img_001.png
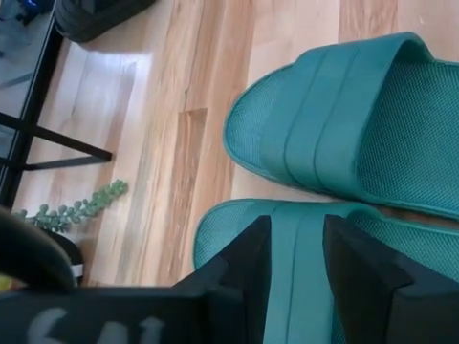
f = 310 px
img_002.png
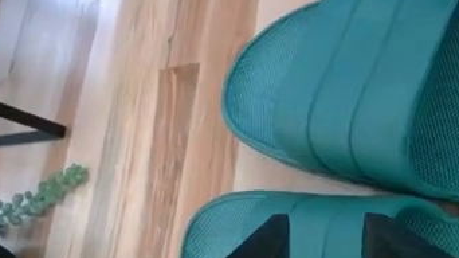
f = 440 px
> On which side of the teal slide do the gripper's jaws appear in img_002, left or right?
Left.
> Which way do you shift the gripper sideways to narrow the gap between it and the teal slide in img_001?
Right.
